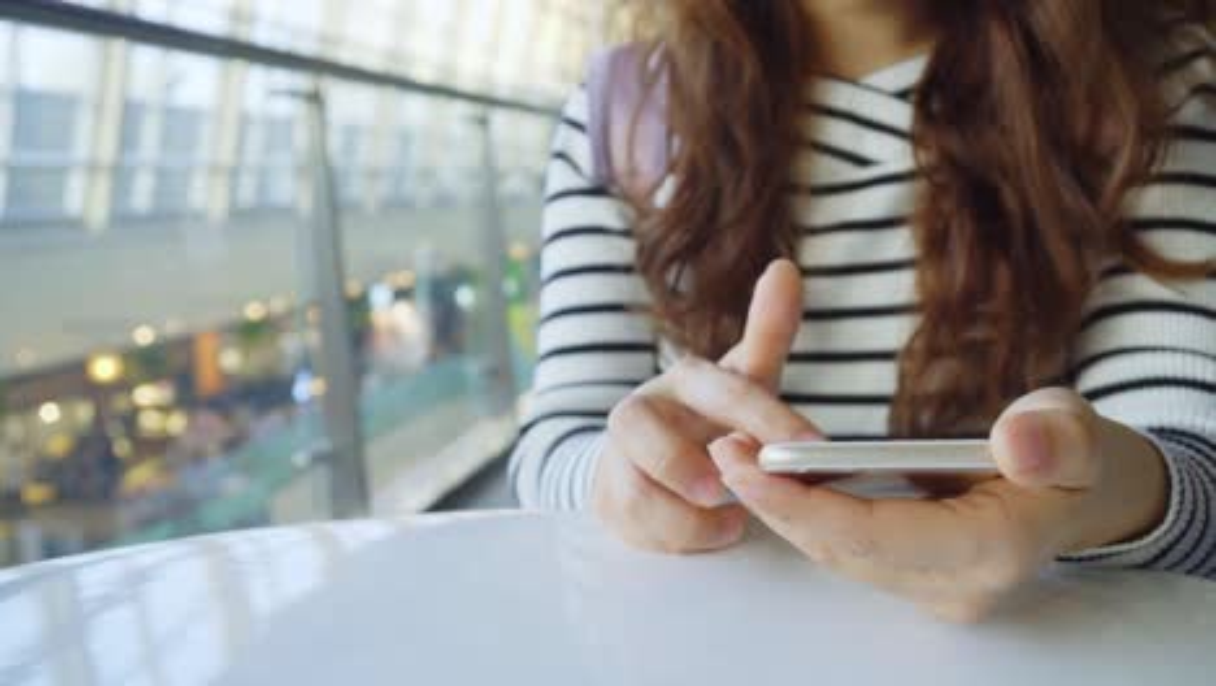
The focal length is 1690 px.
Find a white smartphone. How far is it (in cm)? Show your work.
Location: (879, 458)
Endpoints: (760, 458), (991, 458)
Span in pixels = 991 - 760 = 231 px
Physical span ≈ 10.5 cm
Depth = focal length * physical span / span in pixels = 1690 * 10.5 / 231 = 76.8 cm
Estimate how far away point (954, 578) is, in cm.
81.5
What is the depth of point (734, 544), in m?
0.93
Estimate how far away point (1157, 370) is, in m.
1.15
